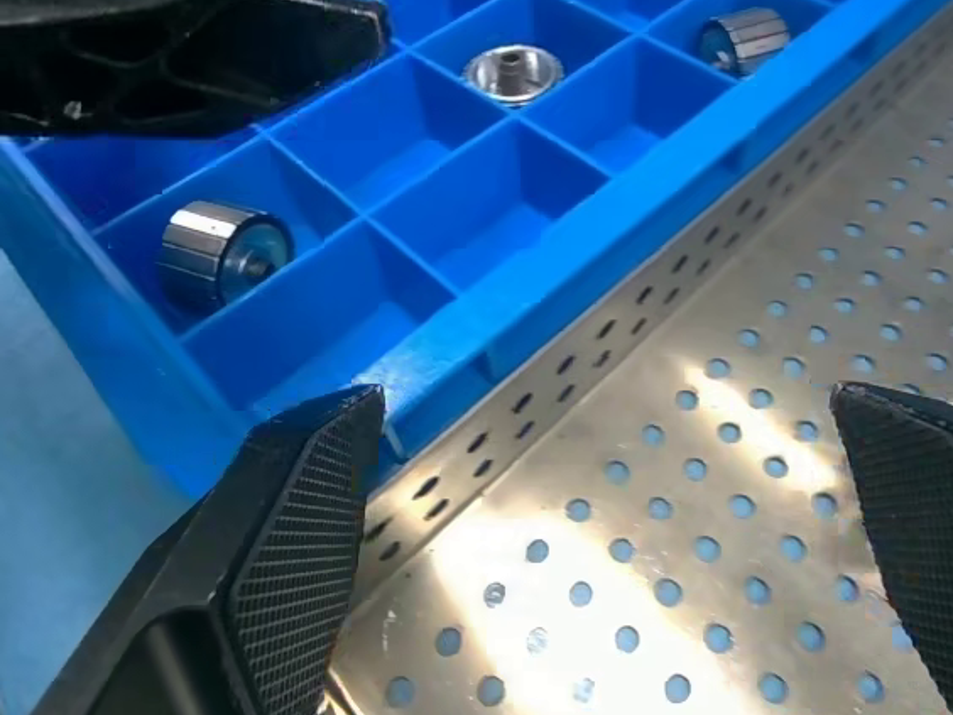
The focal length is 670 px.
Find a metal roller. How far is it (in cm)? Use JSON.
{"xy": [220, 249], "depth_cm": 18.4}
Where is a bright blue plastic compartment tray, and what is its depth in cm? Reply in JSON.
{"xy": [460, 223], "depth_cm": 21.8}
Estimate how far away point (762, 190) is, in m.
0.210
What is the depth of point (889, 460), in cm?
8.7
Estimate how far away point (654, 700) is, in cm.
15.9
